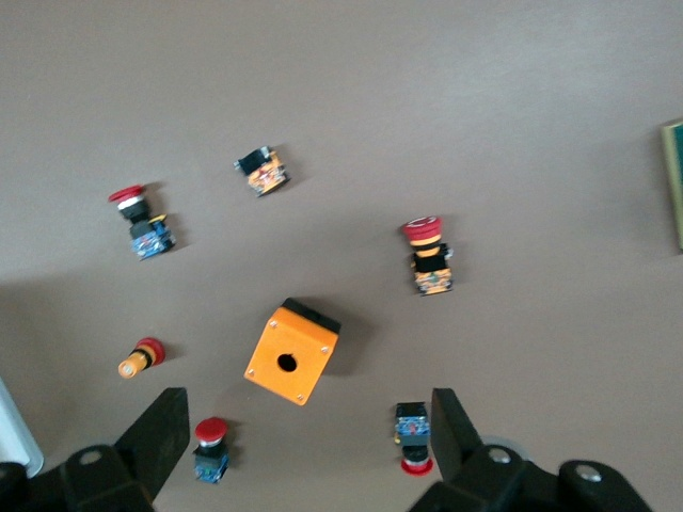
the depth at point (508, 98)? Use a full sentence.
The z-distance from the camera to point (508, 98) is 15.3 inches.
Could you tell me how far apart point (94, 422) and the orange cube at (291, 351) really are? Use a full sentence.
From point (94, 422) to the orange cube at (291, 351) it is 14.1 inches.
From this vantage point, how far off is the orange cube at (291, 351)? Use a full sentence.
The picture puts the orange cube at (291, 351) at a depth of 16.6 inches.
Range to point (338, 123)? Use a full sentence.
The distance from the camera to point (338, 123) is 16.5 inches.
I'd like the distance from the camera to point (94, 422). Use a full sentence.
From the viewpoint of this photo, point (94, 422) is 22.5 inches away.
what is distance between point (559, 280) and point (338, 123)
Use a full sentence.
The actual distance between point (559, 280) and point (338, 123) is close to 10.9 inches.
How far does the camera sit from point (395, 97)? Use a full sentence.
The depth of point (395, 97) is 15.9 inches.
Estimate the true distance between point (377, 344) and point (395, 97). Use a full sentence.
The distance of point (377, 344) from point (395, 97) is about 10.4 inches.
